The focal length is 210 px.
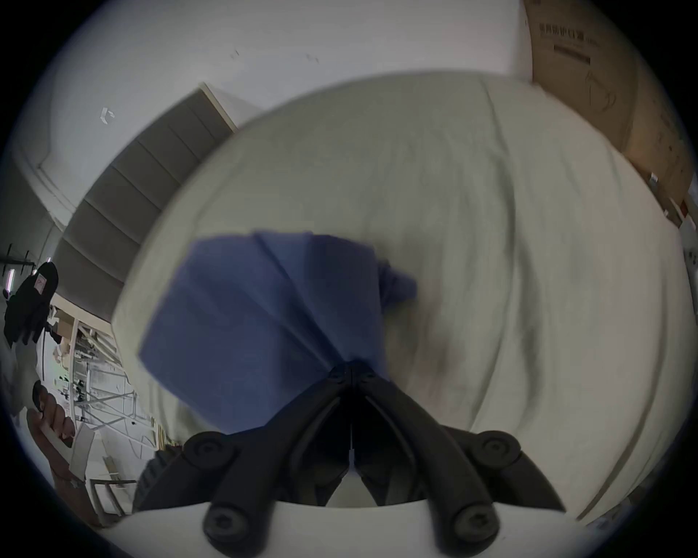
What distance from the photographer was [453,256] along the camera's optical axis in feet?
0.398

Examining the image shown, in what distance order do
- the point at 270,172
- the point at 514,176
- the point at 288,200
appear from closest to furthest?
the point at 514,176
the point at 288,200
the point at 270,172

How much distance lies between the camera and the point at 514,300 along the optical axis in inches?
3.80

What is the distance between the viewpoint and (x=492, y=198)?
0.130 meters

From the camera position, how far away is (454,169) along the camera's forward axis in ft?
0.505

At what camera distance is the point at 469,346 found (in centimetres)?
9.6

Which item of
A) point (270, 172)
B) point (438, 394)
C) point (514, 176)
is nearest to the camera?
point (438, 394)

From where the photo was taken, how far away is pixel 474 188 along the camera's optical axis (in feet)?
0.456

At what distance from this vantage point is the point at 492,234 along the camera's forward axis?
11.8 centimetres

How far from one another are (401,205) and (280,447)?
0.163 meters

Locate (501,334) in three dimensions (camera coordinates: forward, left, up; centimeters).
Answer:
(9.2, -8.5, -3.1)

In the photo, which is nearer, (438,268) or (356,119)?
(438,268)

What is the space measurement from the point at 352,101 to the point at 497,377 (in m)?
0.469

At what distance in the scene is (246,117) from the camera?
70.0 centimetres

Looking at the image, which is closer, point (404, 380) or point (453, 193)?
point (404, 380)

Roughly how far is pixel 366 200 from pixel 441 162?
0.278 ft

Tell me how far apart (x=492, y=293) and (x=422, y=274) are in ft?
0.148

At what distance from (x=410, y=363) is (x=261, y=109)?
0.987m

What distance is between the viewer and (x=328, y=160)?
213mm

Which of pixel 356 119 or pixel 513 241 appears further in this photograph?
pixel 356 119

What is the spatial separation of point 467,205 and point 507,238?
0.040 m

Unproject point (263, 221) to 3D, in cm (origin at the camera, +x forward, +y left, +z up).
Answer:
(19.8, 8.9, 6.0)

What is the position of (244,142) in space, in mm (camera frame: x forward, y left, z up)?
(390, 253, 332)
